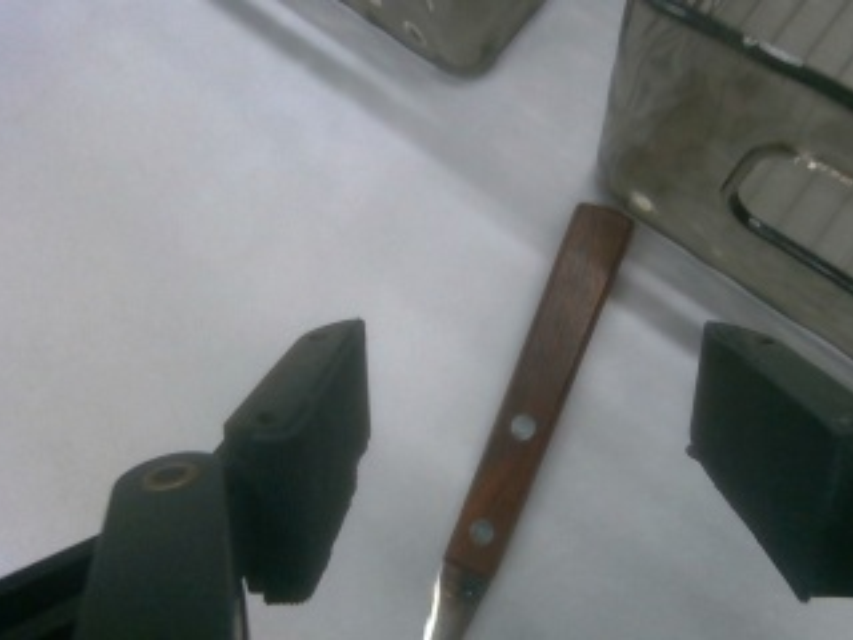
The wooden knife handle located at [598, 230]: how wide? 13 mm
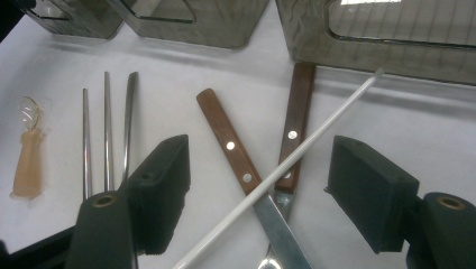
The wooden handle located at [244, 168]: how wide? 14 mm
